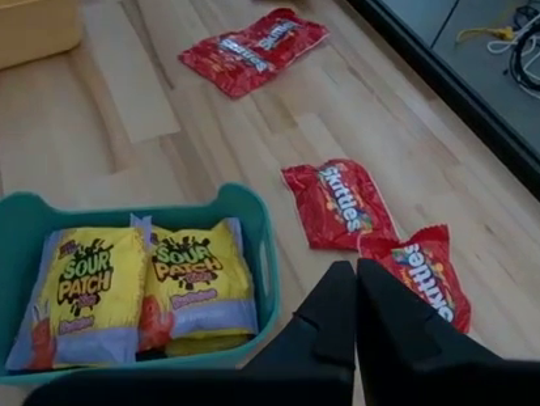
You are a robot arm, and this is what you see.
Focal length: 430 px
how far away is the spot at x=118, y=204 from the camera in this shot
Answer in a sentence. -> The spot at x=118, y=204 is at a depth of 31.5 cm.
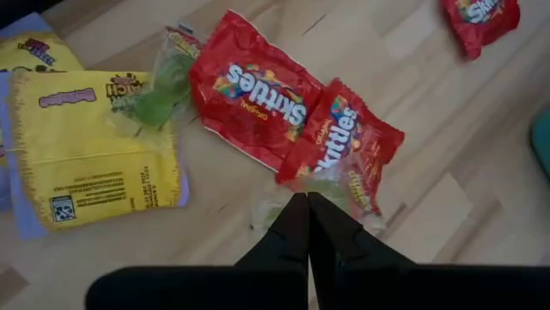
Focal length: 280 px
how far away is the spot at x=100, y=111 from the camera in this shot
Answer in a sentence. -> The spot at x=100, y=111 is at a depth of 14.5 cm.
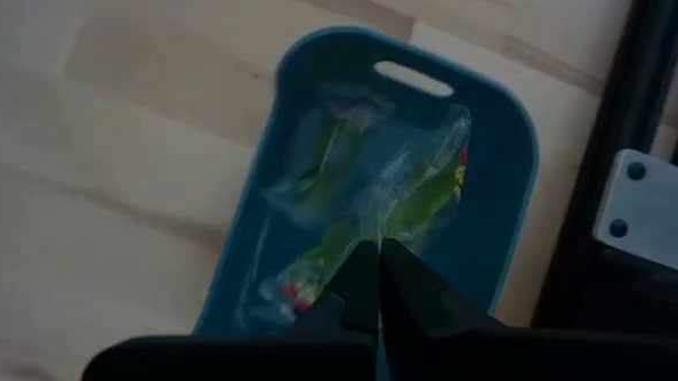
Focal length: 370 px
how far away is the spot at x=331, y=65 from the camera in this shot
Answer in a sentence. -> The spot at x=331, y=65 is at a depth of 14.7 cm.
